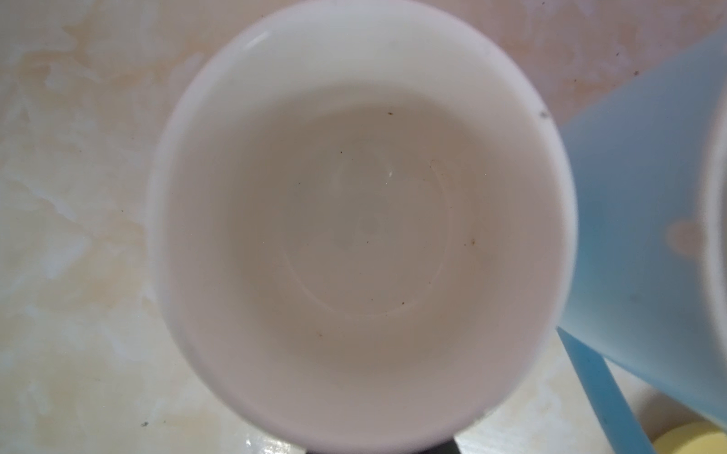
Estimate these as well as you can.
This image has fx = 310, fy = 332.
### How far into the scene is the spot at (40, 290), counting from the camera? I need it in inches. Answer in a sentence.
It's 5.7 inches away.

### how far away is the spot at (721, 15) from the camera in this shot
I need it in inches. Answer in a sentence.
I'd say 5.6 inches.

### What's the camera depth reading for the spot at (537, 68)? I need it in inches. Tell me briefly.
5.6 inches, roughly.

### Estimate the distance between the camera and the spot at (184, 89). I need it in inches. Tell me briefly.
About 5.7 inches.

